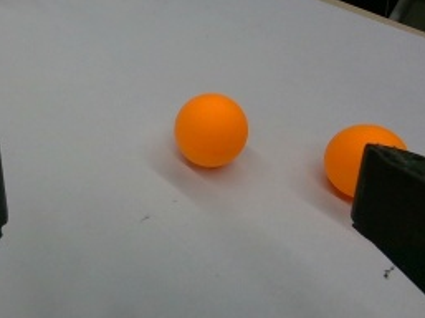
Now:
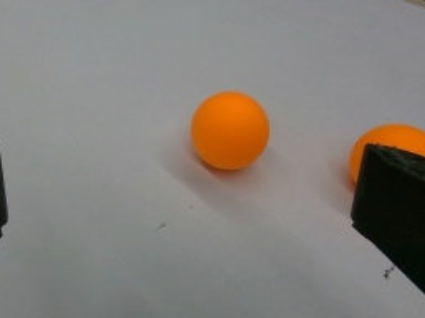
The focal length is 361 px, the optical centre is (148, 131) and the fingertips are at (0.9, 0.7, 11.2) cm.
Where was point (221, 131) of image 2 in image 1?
[203, 130]
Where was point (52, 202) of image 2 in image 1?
[43, 200]
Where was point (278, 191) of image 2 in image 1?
[257, 188]
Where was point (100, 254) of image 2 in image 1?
[88, 248]
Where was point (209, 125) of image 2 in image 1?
[191, 124]
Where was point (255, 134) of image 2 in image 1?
[235, 133]
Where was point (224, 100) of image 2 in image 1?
[205, 101]
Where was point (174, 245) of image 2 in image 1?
[158, 238]
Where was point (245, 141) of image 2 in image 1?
[225, 139]
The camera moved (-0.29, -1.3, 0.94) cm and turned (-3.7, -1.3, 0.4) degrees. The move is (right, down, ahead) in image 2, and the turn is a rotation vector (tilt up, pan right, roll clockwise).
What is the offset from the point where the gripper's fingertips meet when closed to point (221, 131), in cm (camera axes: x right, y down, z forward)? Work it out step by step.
Same point in image 1: (203, 130)
Lens distortion: small
Without the rotation = (203, 130) rotated by (3.7, 1.3, -0.4) degrees = (211, 106)
Shift in y = 106 - 131 = -25 px
Pixels from centre = 106 - 131 = -25 px
Depth = (focal length × move down - pixels from centre × move ahead) / shift = (361 × (-1.3) - (-25) × 0.94) / (-25) = (-469.3 - (-23.5)) / (-25) = -445.8 / (-25) = 17.8 cm
Right of the camera = (x - centre x) × depth / focal length = (221 - 148) × 17.8 / 361 = 3.6 cm
Down from the camera = (y - centre y) × depth / focal length = (131 - 131) × 17.8 / 361 = 0.0 cm
Offset = (right, down, depth) - fingertips = (3.6, 0.0, 17.8) - (0.9, 0.7, 11.2) = (2.7, -0.7, 6.6) cm
If I closed now, would that point be between the fingertips? no
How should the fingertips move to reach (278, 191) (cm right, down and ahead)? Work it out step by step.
Same point in image 1: (257, 188)
Lens distortion: small
Without the rotation = (257, 188) rotated by (3.7, 1.3, -0.4) degrees = (265, 164)
Shift in y = 164 - 191 = -27 px
Pixels from centre = 164 - 131 = 33 px
Depth = (focal length × move down - pixels from centre × move ahead) / shift = (361 × (-1.3) - 33 × 0.94) / (-27) = (-469.3 - 31.02) / (-27) = -500.32 / (-27) = 18.5 cm
Right of the camera = (x - centre x) × depth / focal length = (278 - 148) × 18.5 / 361 = 6.7 cm
Down from the camera = (y - centre y) × depth / focal length = (191 - 131) × 18.5 / 361 = 3.1 cm
Offset = (right, down, depth) - fingertips = (6.7, 3.1, 18.5) - (0.9, 0.7, 11.2) = (5.8, 2.4, 7.3) cm
If I closed now, would that point be between the fingertips? no
